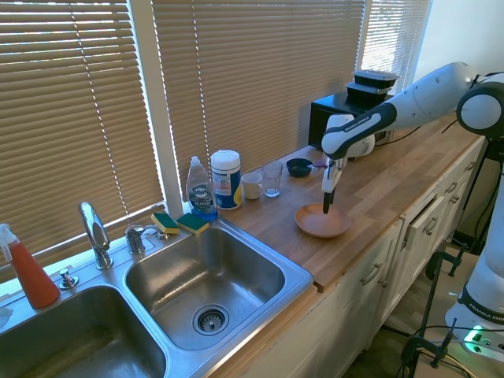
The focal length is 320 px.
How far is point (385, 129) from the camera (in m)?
0.842
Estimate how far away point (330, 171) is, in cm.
105.3
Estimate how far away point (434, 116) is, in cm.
77.1
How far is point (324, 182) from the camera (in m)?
1.061
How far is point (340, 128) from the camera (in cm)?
92.6
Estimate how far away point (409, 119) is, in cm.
80.2
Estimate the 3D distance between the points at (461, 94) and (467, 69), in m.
0.052
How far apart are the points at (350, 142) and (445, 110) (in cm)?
23.9
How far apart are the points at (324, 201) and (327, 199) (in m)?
0.014
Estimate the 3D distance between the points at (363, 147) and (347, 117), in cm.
12.0
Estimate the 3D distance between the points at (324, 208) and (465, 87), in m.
0.573
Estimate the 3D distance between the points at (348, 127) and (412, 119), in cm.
16.5
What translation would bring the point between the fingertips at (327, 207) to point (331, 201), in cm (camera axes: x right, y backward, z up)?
2.2, -3.0, 1.9
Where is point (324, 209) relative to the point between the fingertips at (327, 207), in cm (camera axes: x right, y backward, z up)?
-2.2, 4.5, -0.3
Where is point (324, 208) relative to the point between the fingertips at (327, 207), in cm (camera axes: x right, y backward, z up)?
-2.5, 4.5, 0.0
